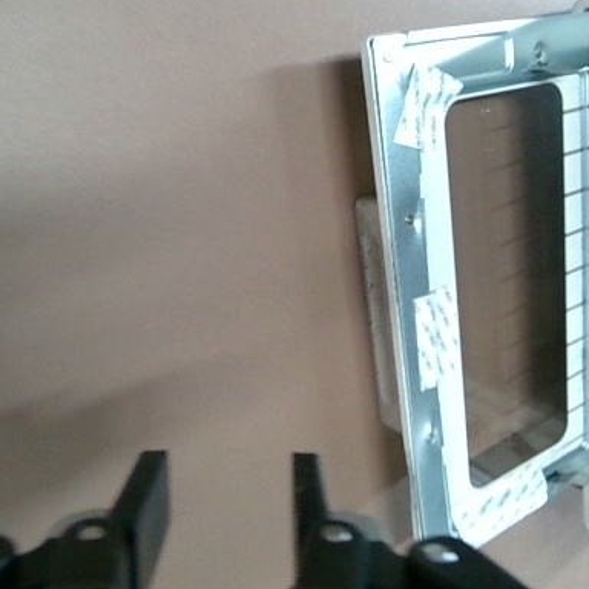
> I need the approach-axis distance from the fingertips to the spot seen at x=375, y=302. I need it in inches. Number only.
6.8
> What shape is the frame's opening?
Rectangle with rounded corners
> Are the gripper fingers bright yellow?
No, they're black
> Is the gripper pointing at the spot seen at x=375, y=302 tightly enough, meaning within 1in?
no
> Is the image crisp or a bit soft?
A bit soft
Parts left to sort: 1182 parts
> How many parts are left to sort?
1182 parts
